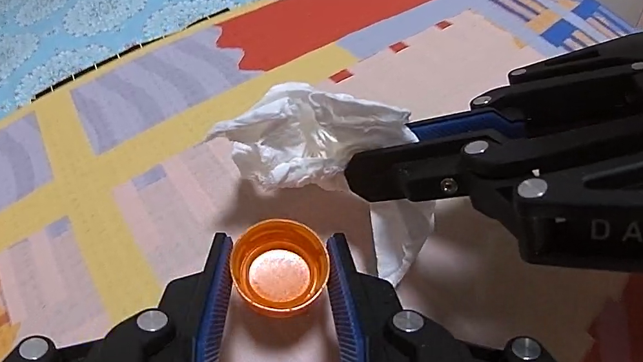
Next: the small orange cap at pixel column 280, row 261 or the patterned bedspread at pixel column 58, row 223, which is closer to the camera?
Going with the small orange cap.
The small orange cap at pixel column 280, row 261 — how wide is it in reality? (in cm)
Best guess: 2.9 centimeters.
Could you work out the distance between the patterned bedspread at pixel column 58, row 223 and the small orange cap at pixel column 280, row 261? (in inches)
Roughly 4.5 inches in a straight line.
